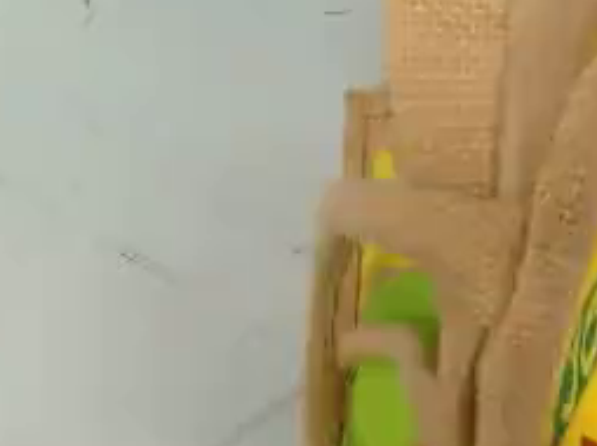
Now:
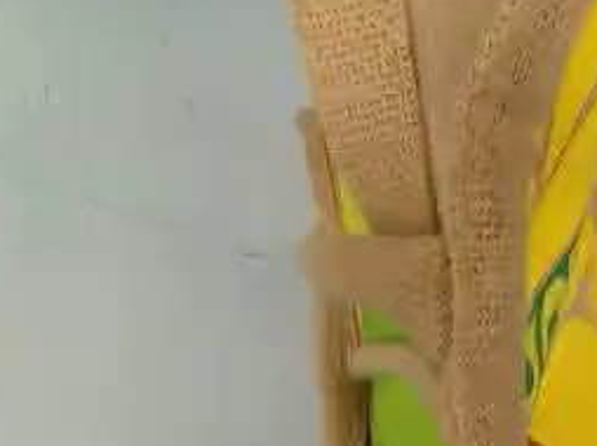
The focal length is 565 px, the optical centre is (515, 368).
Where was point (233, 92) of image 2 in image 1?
[166, 2]
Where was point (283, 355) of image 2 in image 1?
[139, 425]
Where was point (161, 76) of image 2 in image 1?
out of view
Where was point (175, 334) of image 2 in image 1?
out of view
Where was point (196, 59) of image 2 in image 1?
out of view
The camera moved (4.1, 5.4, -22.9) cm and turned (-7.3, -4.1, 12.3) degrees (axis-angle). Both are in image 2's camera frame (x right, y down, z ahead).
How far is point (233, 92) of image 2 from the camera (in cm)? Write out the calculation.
In image 1: (166, 2)
Lens distortion: too large to triangulate
Depth ≈ 56.2 cm
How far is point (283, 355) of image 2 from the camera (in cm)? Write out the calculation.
In image 1: (139, 425)
Lens distortion: small
With the camera's turn undone = (139, 425) rotated by (7.3, 4.1, -12.3) degrees = (211, 423)
Shift in x = 211 − 283 = -72 px
Pixels from centre = 211 − 515 = -304 px
Depth = (focal length × move right − pixels from centre × move ahead) / shift = (565 × 4.1 − (-304) × (-22.9)) / (-72) = (2316.5 − 6961.6) / (-72) = -4645.1 / (-72) = 64.5 cm
